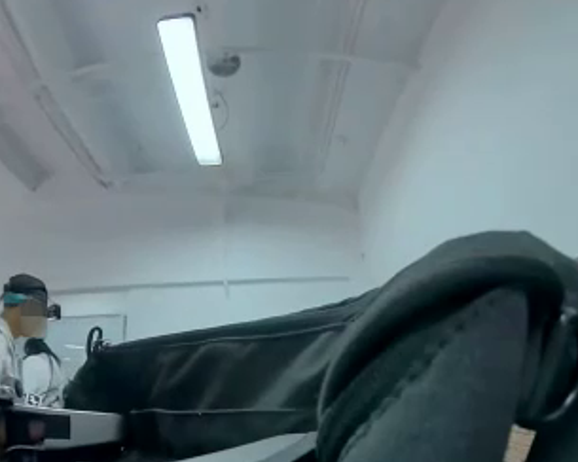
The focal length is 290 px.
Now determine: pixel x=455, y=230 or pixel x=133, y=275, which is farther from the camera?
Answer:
pixel x=133, y=275
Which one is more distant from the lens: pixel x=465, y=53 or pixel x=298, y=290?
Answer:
pixel x=298, y=290
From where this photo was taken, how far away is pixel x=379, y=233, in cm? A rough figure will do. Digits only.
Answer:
242
